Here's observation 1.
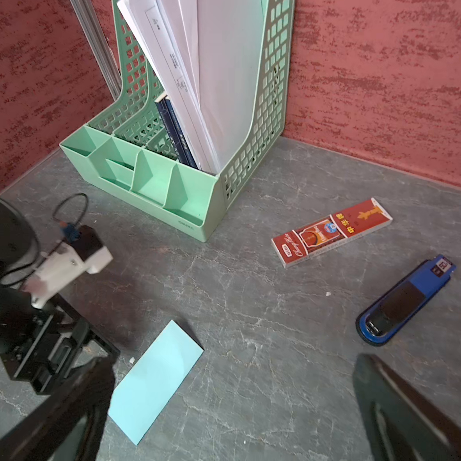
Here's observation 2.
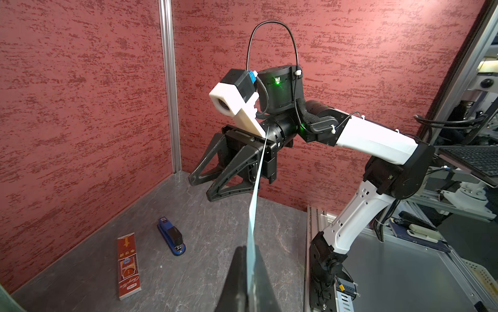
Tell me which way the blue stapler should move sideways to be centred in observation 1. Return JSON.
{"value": "left"}
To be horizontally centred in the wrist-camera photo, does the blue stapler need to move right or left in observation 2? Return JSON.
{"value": "right"}
